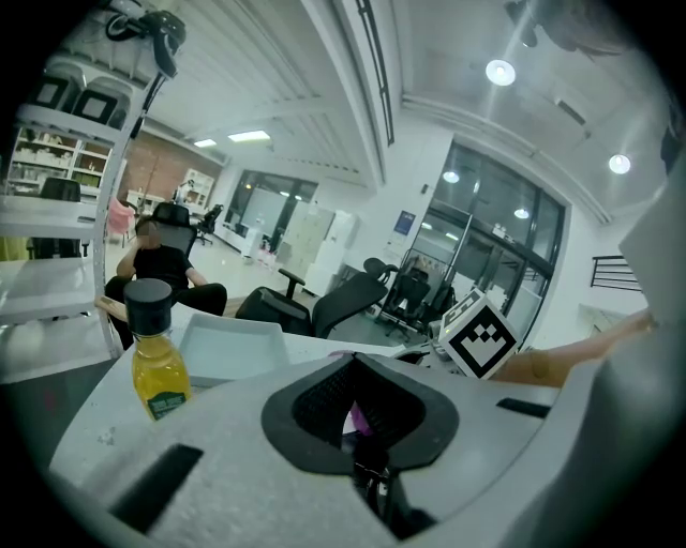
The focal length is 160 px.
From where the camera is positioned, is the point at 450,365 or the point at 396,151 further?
the point at 396,151

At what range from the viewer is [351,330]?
2.210 metres

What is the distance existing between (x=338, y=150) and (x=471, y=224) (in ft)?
9.833

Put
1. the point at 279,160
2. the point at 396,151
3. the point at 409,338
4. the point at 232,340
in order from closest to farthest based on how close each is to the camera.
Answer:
the point at 232,340 → the point at 409,338 → the point at 396,151 → the point at 279,160

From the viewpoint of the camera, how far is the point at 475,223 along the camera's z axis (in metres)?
2.798

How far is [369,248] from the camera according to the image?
3.156 metres

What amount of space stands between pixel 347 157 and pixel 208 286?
10.091 feet

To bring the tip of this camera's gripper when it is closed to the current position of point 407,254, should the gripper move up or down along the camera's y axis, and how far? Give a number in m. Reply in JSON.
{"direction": "up", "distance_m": 0.449}

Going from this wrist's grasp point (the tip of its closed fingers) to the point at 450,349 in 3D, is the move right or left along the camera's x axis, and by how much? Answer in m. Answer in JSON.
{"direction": "right", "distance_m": 0.089}

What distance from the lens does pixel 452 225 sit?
115.18 inches

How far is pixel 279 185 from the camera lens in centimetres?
395.8

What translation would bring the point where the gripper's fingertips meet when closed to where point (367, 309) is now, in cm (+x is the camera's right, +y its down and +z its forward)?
(31.7, 61.5, 290.4)

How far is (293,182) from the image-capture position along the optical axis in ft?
12.597

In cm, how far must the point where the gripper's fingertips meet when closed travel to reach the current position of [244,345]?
30.7

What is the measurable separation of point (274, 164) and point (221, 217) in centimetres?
238.4

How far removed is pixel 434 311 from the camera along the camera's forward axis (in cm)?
297.8

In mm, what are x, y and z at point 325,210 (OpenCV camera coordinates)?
(-473, -1241, 2974)

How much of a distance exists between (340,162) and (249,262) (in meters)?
3.096

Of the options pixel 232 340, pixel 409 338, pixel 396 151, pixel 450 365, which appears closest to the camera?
pixel 450 365

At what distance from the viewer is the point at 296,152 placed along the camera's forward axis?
3.053m

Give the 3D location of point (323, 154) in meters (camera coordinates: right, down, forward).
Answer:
(-0.549, -2.469, 2.859)

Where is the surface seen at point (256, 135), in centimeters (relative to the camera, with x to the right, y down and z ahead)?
(-152.8, -229.2, 195.0)

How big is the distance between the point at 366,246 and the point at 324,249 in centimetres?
83.2

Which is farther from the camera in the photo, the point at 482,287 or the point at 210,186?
the point at 210,186

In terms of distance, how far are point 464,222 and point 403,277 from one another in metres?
1.919

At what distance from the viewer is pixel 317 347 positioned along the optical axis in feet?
1.305
